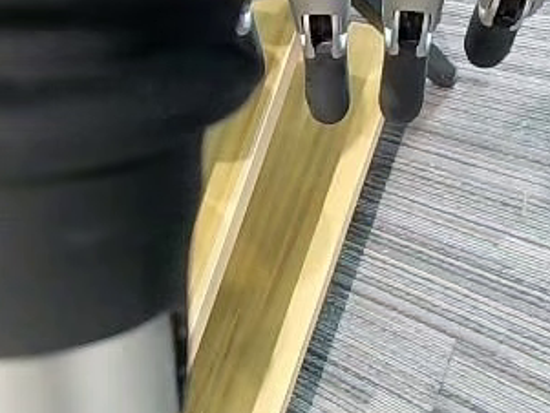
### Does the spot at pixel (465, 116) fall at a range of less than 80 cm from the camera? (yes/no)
yes

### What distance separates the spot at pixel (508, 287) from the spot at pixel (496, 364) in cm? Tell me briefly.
approx 7.8 cm

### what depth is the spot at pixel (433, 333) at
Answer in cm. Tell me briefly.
It's 59.5 cm away.

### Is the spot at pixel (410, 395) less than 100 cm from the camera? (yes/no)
yes

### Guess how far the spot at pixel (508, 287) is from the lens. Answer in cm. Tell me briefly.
54.9 cm from the camera.

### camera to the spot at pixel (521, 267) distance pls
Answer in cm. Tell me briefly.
The camera is 54.1 cm from the spot at pixel (521, 267).

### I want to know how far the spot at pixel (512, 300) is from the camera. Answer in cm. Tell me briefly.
It's roughly 54.6 cm from the lens.

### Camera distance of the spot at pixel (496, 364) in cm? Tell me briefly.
55.3 cm, roughly.

